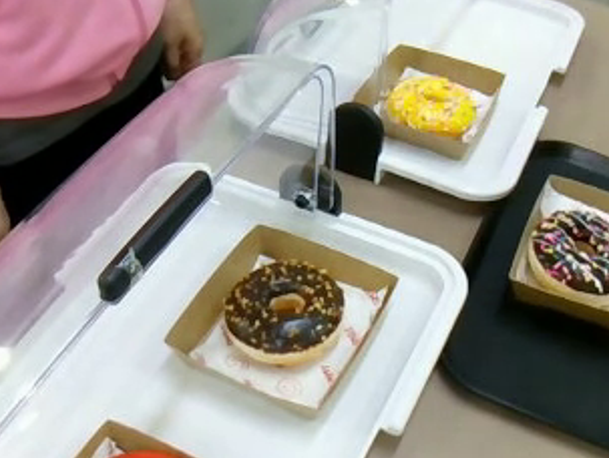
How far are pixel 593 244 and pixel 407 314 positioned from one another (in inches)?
6.74

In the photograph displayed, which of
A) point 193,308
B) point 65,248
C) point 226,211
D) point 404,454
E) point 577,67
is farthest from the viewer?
point 577,67

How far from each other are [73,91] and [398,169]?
1.094ft

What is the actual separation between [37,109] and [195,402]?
352mm

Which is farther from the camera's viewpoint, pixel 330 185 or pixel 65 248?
pixel 330 185

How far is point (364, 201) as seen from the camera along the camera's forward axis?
682mm

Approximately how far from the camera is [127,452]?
47.0 centimetres

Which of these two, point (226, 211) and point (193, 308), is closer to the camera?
point (193, 308)

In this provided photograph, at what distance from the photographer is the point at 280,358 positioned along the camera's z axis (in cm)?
51.8

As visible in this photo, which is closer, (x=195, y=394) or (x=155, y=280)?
(x=195, y=394)

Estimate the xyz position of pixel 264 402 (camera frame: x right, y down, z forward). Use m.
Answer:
(-0.029, 0.125, 0.517)

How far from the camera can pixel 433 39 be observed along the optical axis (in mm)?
889

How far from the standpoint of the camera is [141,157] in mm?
429

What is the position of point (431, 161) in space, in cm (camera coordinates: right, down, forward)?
(12.4, -6.7, 70.9)

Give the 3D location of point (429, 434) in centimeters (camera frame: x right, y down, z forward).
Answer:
(9.2, 14.8, 51.0)

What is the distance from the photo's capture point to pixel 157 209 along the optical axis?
0.384 metres

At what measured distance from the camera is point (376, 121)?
2.126ft

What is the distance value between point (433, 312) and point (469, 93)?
336 mm

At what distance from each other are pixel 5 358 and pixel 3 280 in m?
0.053

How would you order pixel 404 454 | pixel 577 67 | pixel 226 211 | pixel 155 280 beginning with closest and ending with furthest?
pixel 404 454 → pixel 155 280 → pixel 226 211 → pixel 577 67

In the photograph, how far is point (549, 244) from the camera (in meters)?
0.577

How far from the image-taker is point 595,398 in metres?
0.534

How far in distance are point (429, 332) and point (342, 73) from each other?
250mm
